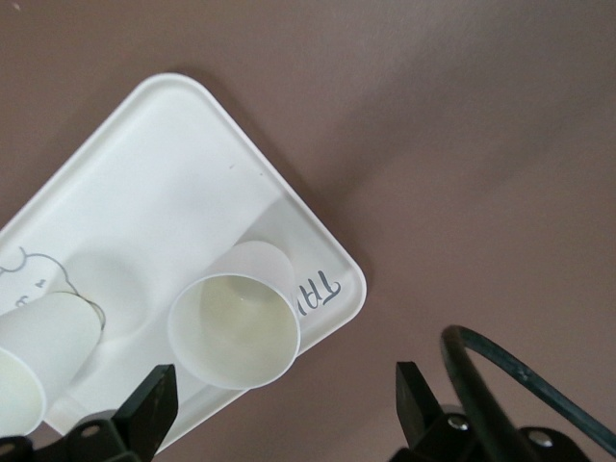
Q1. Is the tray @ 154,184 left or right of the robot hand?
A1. left

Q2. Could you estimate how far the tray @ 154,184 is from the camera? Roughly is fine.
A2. 0.27 m

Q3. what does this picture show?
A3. it shows two white cups and a white tray on a brown surface, seen from above a black gripper.

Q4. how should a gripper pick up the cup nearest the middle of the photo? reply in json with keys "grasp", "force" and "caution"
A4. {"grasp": "close the fingers around the outer sides of the cup", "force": "gentle", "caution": "keep it upright in case there is something inside, and avoid bumping the other cup"}

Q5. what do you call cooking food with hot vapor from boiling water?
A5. steaming

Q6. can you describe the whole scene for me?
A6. a white tray with rounded corners sits on a plain brown surface, with two white cups on the left side of the view. the tray has some dark lettering and a thin line drawing on it. black gripper fingers and a black cable show along the bottom edge.

